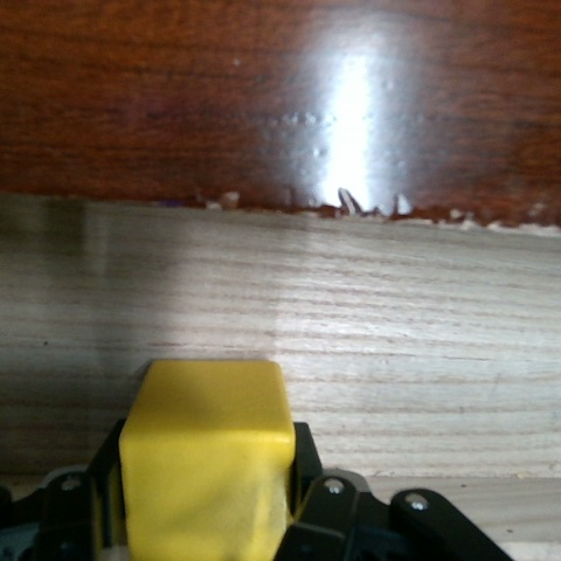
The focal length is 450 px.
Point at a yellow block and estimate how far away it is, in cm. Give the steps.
Position in the image: (207, 462)
Endpoints: (120, 460), (291, 460)
Size in pixels = 291 − 120 = 171 px
True size ≈ 4.7 cm
Distance from the camera = focal length × true size / size in pixels = 450 × 4.7 / 171 = 12.4 cm
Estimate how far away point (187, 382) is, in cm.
15.5
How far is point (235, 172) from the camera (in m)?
0.08
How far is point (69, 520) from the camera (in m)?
0.10
